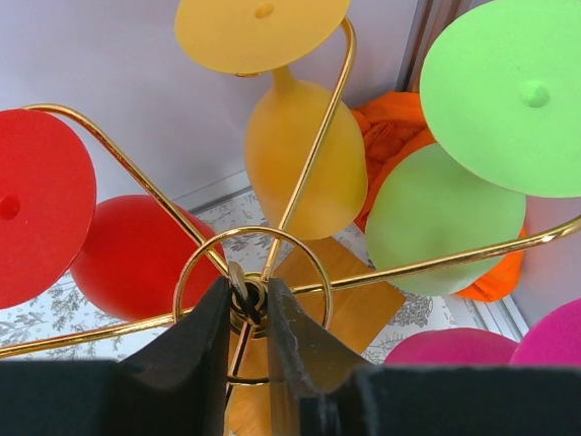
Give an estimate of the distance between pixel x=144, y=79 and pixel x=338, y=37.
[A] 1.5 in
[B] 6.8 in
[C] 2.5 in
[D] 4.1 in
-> B
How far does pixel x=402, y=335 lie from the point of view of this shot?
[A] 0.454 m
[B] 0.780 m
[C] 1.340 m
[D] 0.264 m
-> A
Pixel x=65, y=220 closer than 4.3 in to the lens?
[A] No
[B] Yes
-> A
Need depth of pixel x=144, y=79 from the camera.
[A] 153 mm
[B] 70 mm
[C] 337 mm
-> C
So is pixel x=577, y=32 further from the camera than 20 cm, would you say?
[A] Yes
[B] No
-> B
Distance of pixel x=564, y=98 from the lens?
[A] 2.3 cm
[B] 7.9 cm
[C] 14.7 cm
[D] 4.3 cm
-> C
